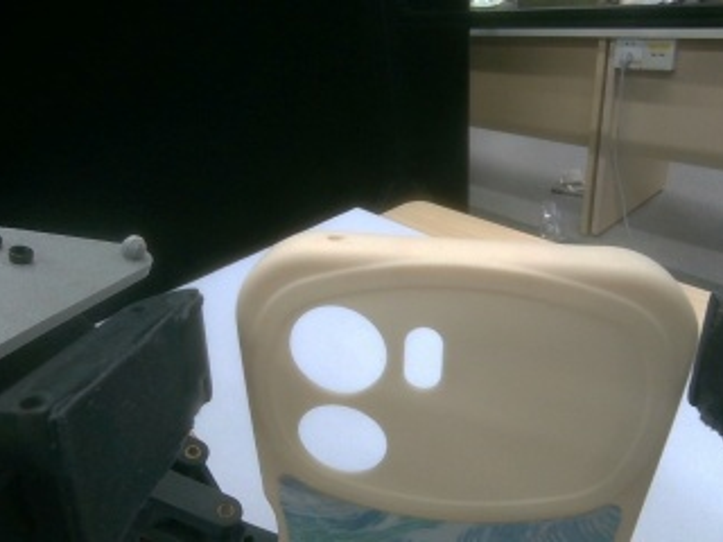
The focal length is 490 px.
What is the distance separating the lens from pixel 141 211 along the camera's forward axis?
89.2 cm

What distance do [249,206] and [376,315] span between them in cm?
108.4

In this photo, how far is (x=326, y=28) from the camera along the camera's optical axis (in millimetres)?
1256

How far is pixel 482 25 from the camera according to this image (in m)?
1.181

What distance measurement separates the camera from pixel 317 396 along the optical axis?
79 millimetres

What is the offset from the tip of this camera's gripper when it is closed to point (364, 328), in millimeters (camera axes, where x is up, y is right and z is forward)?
(-41, -15, 294)

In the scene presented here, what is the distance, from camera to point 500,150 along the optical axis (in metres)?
2.620

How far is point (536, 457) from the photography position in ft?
0.250

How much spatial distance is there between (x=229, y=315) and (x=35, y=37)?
22.53 inches

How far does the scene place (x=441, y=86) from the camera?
1.362 meters

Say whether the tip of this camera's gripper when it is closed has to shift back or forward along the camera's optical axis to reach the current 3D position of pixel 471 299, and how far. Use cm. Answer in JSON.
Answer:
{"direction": "back", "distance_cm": 4.5}

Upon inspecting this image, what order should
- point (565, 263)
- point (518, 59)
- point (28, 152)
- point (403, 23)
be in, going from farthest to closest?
point (518, 59) > point (403, 23) > point (28, 152) > point (565, 263)

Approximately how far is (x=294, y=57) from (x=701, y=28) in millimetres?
851

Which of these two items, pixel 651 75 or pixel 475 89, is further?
pixel 475 89

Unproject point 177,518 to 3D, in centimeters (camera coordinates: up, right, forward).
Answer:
(-6.8, -5.0, 13.8)

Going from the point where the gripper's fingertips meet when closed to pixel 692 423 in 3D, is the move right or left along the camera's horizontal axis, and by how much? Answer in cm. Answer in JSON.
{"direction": "right", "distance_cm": 17.8}

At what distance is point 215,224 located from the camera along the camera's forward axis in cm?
104.1

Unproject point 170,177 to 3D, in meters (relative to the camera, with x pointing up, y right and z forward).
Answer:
(0.173, -0.350, 0.937)

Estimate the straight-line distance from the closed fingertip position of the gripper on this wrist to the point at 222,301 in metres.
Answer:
0.386

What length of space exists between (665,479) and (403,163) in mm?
1413

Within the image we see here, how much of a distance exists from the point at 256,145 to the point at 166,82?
0.248 meters

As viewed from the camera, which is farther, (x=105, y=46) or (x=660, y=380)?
(x=105, y=46)

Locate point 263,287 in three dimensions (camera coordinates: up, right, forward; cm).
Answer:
(-0.3, -1.6, 8.3)

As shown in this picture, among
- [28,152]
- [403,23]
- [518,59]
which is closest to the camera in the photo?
[28,152]

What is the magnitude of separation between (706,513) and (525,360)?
243 millimetres

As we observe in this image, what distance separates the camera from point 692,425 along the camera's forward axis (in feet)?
0.897
